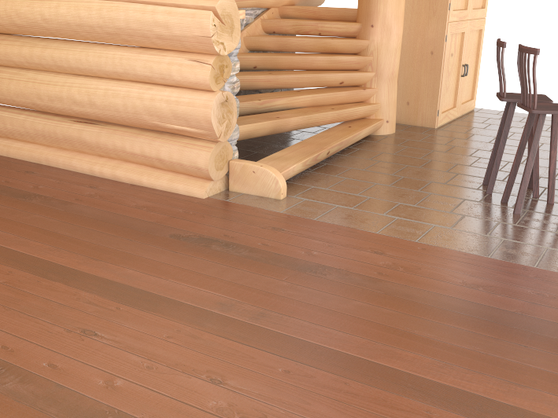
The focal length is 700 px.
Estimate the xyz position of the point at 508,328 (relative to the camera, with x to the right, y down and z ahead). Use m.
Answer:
(1.24, 0.65, 3.80)

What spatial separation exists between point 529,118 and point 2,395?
4.49 metres

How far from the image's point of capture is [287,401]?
3057 millimetres

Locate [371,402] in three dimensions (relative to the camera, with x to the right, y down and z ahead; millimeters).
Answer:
(408, 853, 3071)

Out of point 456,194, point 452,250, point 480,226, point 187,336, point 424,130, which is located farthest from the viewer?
point 424,130

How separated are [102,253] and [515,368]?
265 cm

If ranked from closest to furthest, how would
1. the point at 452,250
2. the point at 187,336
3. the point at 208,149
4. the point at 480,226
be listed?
1. the point at 187,336
2. the point at 452,250
3. the point at 480,226
4. the point at 208,149

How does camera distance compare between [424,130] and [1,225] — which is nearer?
[1,225]

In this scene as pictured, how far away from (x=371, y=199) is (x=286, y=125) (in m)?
1.44

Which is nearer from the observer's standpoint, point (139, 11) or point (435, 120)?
point (139, 11)

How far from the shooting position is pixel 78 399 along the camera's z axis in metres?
3.01

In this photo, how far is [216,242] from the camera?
4866 millimetres

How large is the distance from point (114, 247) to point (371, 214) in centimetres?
205

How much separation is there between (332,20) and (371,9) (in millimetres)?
601

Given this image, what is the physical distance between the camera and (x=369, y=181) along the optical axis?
6511mm

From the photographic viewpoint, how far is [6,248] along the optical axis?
182 inches

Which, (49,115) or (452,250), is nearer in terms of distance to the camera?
(452,250)

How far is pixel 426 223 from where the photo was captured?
17.7 ft

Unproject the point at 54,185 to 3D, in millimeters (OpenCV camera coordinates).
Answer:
(-1956, -209, 6051)

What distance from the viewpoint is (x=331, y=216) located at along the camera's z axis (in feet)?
18.0

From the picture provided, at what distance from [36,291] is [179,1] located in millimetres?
2675

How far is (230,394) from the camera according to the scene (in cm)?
309

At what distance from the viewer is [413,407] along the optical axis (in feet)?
10.0
